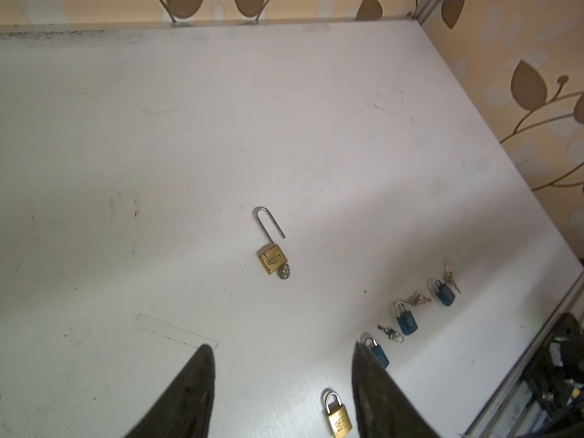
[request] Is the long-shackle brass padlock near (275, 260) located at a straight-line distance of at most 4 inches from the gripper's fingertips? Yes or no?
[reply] no
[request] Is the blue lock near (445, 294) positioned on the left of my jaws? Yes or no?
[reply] no
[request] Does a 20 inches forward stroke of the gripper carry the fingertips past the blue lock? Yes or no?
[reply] yes
